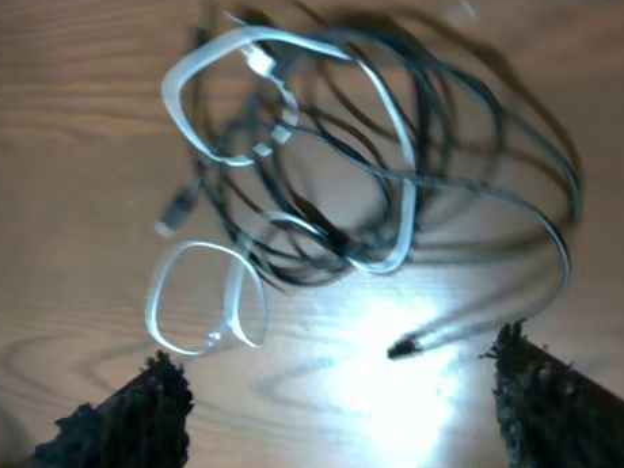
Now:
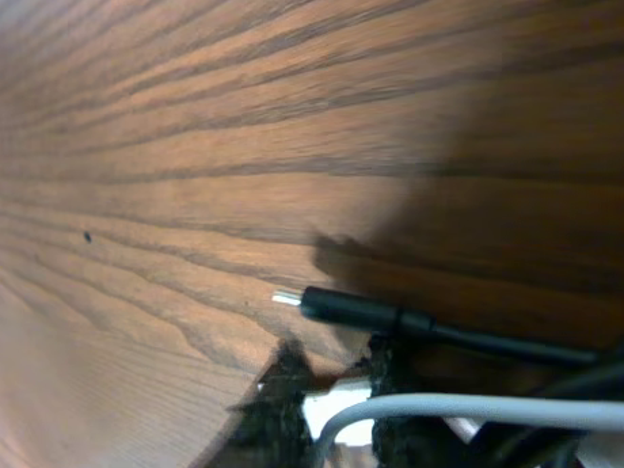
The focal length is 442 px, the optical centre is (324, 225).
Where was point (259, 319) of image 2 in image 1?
[107, 112]
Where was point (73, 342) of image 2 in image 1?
out of view
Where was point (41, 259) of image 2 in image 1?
out of view
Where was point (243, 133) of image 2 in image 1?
[104, 42]
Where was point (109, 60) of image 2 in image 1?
[43, 12]
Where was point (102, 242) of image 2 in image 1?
[22, 96]
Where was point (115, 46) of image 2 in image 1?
[48, 7]
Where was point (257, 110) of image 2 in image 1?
[110, 35]
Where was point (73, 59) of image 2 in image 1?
[20, 9]
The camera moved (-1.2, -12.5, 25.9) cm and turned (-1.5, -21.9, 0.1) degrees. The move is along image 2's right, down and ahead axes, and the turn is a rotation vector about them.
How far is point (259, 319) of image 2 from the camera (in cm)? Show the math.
Same point in image 1: (107, 112)
Lens distortion: small
Corrected for the turn = (107, 112) rotated by (1.5, 21.9, -0.1) degrees = (290, 112)
Disparity in y = 112 - 319 = -207 px
Pixels from centre = 112 - 225 = -113 px
Depth = (focal length × move down - pixels from centre × move ahead) / disparity = (442 × (-12.5) - (-113) × 25.9) / (-207) = (-5525 - (-2926.7)) / (-207) = -2598.3 / (-207) = 12.6 cm
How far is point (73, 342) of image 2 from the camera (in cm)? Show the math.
Same point in image 1: out of view, so can't triangulate
Estimated depth ≈ 23.0 cm
